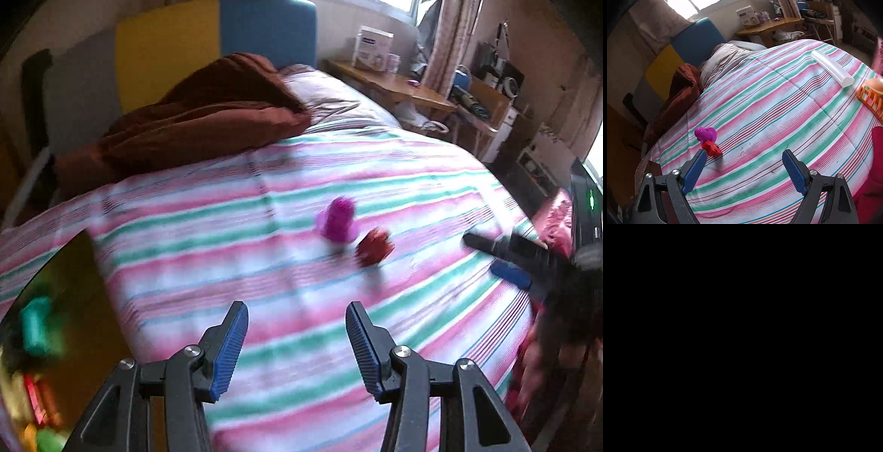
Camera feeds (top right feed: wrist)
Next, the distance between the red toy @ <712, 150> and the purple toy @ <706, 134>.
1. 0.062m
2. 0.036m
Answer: 1.
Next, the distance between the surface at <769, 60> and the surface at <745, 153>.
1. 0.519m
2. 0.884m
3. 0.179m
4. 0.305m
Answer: 4.
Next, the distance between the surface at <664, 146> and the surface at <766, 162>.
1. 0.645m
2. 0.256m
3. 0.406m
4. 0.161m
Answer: 3.
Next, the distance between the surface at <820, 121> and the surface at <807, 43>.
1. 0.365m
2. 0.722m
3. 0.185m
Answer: 1.
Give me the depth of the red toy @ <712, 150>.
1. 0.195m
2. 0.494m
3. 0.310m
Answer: 1.
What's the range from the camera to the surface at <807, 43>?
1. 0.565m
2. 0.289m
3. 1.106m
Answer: 2.
